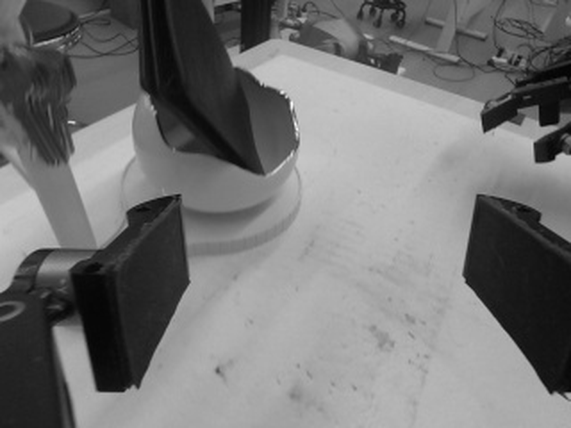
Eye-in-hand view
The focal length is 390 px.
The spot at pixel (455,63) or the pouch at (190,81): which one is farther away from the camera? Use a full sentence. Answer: In terms of distance to the camera, between the spot at pixel (455,63) and the pouch at (190,81) the larger belongs to the spot at pixel (455,63).
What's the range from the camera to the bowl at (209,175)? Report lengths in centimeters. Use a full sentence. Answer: In camera coordinates, the bowl at (209,175) has a depth of 27.7 cm.
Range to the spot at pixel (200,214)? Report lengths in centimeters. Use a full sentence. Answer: The camera is separated from the spot at pixel (200,214) by 33.2 cm.
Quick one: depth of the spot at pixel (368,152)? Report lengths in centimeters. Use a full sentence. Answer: As far as I can tell, the spot at pixel (368,152) is 45.9 cm from the camera.
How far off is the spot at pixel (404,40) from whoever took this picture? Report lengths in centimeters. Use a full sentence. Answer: In camera coordinates, the spot at pixel (404,40) has a depth of 256.1 cm.
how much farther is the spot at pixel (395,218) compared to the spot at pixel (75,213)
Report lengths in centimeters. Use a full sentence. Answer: Subtracting the depth of the spot at pixel (75,213) from that of the spot at pixel (395,218) gives 15.0 cm.
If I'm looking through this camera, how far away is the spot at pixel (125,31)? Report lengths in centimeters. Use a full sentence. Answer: The depth at the spot at pixel (125,31) is 225.9 cm.
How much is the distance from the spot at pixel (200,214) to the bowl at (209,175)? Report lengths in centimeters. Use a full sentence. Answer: The real-world distance between the spot at pixel (200,214) and the bowl at (209,175) is approximately 6.4 cm.
